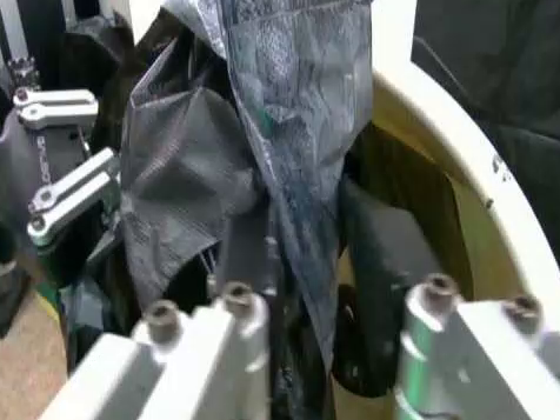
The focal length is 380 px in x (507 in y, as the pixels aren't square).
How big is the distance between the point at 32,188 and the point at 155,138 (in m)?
0.11

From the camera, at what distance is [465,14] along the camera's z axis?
0.39 m

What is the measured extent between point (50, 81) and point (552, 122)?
123.6 cm

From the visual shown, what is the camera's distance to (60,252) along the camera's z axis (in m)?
0.18

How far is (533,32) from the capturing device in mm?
363

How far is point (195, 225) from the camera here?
118 mm

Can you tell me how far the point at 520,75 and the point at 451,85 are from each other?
0.07 meters

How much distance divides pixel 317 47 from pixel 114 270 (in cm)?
14.0

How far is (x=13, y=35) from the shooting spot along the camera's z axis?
3.316 feet

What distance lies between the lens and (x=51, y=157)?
19.7cm

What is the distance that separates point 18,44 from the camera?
3.371ft

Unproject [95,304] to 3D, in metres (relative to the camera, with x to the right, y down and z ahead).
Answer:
(-0.095, 0.036, 0.194)

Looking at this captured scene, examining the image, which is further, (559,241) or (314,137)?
(559,241)

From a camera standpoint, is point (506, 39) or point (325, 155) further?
point (506, 39)

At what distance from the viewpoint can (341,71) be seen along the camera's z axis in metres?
0.12

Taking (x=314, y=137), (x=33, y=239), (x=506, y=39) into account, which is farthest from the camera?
(x=506, y=39)

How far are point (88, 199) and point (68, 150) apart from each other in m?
0.04

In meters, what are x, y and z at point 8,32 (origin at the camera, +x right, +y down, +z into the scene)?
(-0.733, -0.360, 1.001)

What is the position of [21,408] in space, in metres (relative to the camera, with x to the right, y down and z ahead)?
(-0.370, 0.214, 0.536)

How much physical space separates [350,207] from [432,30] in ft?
1.19

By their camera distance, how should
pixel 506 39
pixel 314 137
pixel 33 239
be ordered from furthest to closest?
pixel 506 39
pixel 33 239
pixel 314 137

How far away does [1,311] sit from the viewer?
62.7cm
